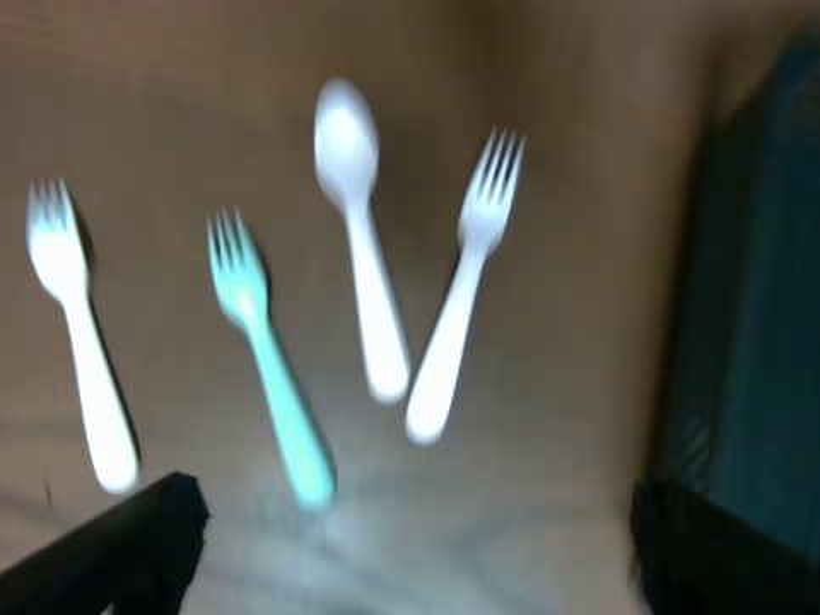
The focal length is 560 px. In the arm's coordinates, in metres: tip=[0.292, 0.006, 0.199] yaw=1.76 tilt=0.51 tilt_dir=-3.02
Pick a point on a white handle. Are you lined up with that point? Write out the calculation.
White handle: at (436, 378)
Where the gripper would land: (395, 390)
Offset right in the image ≈ 0.022 m
Offset up in the image ≈ 0.007 m
Image right, in the arm's axes = (cos(yaw), sin(yaw)) = (cos(1.76), sin(1.76)) = (-0.188, 0.982)
Image up, in the arm's axes = (-sin(yaw), cos(yaw)) = (-0.982, -0.188)
Move = offset right × image right + offset up × image up = 0.022 × (-0.188, 0.982) + 0.007 × (-0.982, -0.188) = (-0.011, 0.020) m
Target = tip + move = (0.292, 0.006) + (-0.011, 0.020) = (0.281, 0.026) m
Length of the move = √((-0.011)² + 0.020²) = 0.023 m
Lined up (within 0.02 m)? 0.023 ≥ 0.02, so no
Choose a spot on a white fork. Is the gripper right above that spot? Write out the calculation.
White fork: at (489, 195)
Where the gripper would land: (395, 390)
Offset right in the image ≈ 0.050 m
Offset up in the image ≈ 0.107 m
Image right, in the arm's axes = (cos(yaw), sin(yaw)) = (cos(1.76), sin(1.76)) = (-0.188, 0.982)
Image up, in the arm's axes = (-sin(yaw), cos(yaw)) = (-0.982, -0.188)
Move = offset right × image right + offset up × image up = 0.050 × (-0.188, 0.982) + 0.107 × (-0.982, -0.188) = (-0.114, 0.029) m
Target = tip + move = (0.292, 0.006) + (-0.114, 0.029) = (0.178, 0.035) m
Length of the move = √((-0.114)² + 0.029²) = 0.118 m
Lined up (within 0.02 m)? 0.118 ≥ 0.02, so no
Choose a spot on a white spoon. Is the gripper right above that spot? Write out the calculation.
White spoon: at (345, 134)
Where the gripper would land: (395, 390)
Offset right in the image ≈ -0.029 m
Offset up in the image ≈ 0.138 m
Image right, in the arm's axes = (cos(yaw), sin(yaw)) = (cos(1.76), sin(1.76)) = (-0.188, 0.982)
Image up, in the arm's axes = (-sin(yaw), cos(yaw)) = (-0.982, -0.188)
Move = offset right × image right + offset up × image up = -0.029 × (-0.188, 0.982) + 0.138 × (-0.982, -0.188) = (-0.130, -0.054) m
Target = tip + move = (0.292, 0.006) + (-0.130, -0.054) = (0.162, -0.048) m
Length of the move = √((-0.130)² + (-0.054)²) = 0.141 m
Lined up (within 0.02 m)? 0.141 ≥ 0.02, so no
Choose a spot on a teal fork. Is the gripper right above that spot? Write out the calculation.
Teal fork: at (234, 258)
Where the gripper would land: (395, 390)
Offset right in the image ≈ -0.086 m
Offset up in the image ≈ 0.070 m
Image right, in the arm's axes = (cos(yaw), sin(yaw)) = (cos(1.76), sin(1.76)) = (-0.188, 0.982)
Image up, in the arm's axes = (-sin(yaw), cos(yaw)) = (-0.982, -0.188)
Move = offset right × image right + offset up × image up = -0.086 × (-0.188, 0.982) + 0.070 × (-0.982, -0.188) = (-0.053, -0.098) m
Target = tip + move = (0.292, 0.006) + (-0.053, -0.098) = (0.239, -0.092) m
Length of the move = √((-0.053)² + (-0.098)²) = 0.111 m
Lined up (within 0.02 m)? 0.111 ≥ 0.02, so no
